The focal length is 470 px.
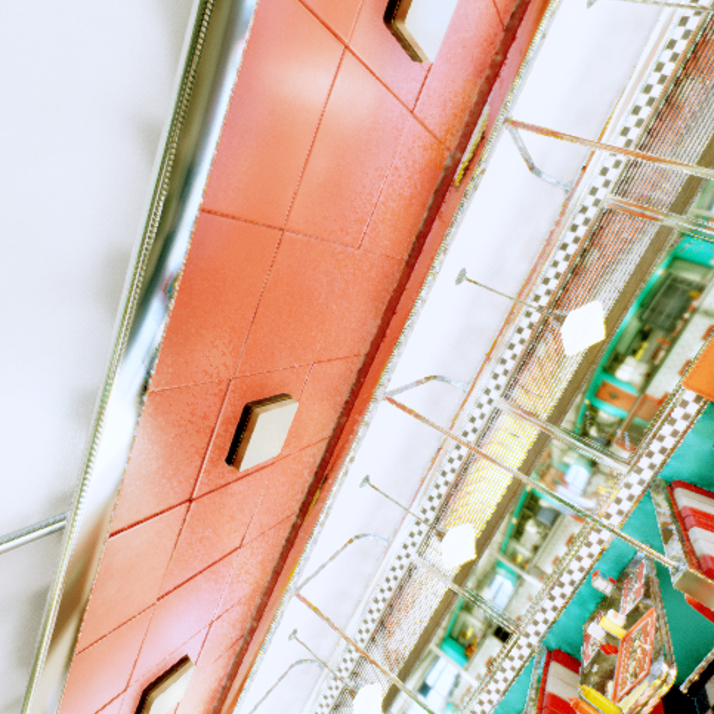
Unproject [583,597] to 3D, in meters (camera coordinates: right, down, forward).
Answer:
(2.08, 2.24, 4.58)

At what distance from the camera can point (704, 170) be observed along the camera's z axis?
2.64 meters

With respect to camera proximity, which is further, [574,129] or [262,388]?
[574,129]

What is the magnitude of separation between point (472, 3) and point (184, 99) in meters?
1.88

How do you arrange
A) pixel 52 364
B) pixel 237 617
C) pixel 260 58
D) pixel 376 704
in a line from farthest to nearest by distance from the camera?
pixel 376 704 > pixel 237 617 > pixel 260 58 > pixel 52 364

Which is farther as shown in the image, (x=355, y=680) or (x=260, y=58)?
(x=355, y=680)

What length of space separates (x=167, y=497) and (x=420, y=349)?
7.77 feet

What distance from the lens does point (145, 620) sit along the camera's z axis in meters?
2.37

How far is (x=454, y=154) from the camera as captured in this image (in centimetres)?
284

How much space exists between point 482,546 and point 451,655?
4.56ft

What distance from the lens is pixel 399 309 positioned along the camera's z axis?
3.04 meters

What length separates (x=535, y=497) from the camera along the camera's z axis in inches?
186

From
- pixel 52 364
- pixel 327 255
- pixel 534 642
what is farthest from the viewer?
pixel 534 642

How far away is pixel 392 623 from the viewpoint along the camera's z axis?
5.47m

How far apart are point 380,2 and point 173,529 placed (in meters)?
2.36

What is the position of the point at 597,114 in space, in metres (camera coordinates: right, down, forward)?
(1.99, -2.02, 4.10)

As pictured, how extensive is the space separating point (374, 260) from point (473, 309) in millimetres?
2112

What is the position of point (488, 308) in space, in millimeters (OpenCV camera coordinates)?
(1224, -461, 4575)

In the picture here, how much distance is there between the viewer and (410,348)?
3617 millimetres

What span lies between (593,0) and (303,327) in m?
3.01

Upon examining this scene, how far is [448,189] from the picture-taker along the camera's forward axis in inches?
112

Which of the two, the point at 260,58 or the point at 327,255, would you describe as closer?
the point at 260,58

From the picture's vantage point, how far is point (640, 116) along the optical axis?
13.3 ft
